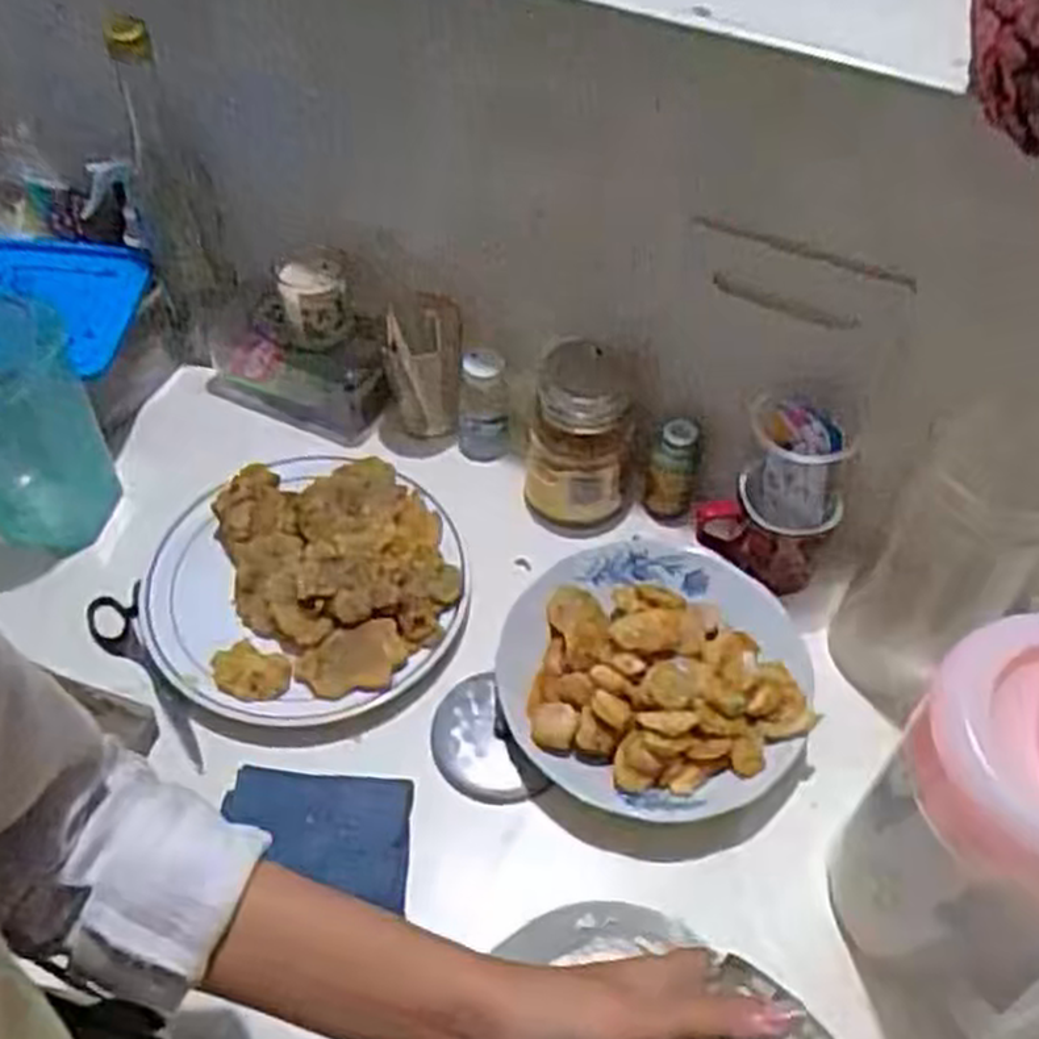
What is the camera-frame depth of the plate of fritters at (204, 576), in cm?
70.8
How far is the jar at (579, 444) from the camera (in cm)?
74.4
